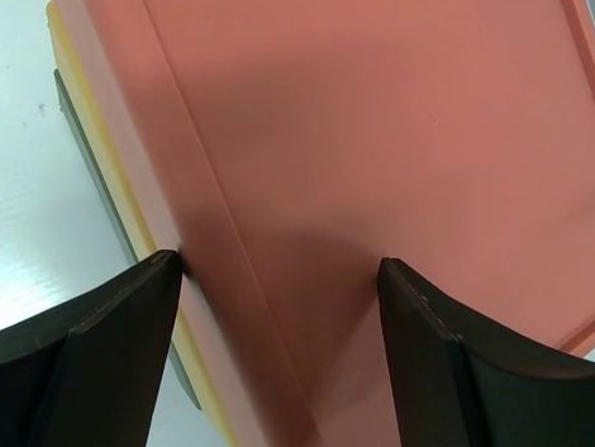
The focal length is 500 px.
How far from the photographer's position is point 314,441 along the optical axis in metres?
0.13

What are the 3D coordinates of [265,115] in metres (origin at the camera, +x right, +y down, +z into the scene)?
(-0.009, -0.029, 0.132)

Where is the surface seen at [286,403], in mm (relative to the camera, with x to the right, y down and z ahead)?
(-3, 45, 127)

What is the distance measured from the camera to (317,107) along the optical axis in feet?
0.46

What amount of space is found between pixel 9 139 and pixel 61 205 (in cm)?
5.0

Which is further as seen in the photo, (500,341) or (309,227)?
(309,227)

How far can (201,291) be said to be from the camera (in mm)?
127

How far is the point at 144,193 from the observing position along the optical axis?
0.475 feet

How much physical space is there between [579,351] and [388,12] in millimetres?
137

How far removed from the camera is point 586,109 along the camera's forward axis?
188mm

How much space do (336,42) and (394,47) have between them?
2.1 centimetres

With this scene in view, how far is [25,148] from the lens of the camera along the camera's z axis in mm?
307

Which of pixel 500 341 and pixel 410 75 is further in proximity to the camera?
pixel 410 75

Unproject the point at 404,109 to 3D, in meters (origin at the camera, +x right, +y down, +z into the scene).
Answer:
(0.033, -0.035, 0.153)

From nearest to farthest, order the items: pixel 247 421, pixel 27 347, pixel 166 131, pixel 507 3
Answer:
1. pixel 27 347
2. pixel 166 131
3. pixel 247 421
4. pixel 507 3

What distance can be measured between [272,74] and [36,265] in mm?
241

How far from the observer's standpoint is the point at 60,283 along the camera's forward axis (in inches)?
12.24

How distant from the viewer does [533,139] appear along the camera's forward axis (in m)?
0.18

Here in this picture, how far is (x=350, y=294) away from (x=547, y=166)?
9.4 centimetres

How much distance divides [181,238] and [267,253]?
2.3 cm

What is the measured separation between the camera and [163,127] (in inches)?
4.60

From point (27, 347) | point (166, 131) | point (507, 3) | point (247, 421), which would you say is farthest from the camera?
point (507, 3)

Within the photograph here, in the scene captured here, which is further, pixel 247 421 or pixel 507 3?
pixel 507 3
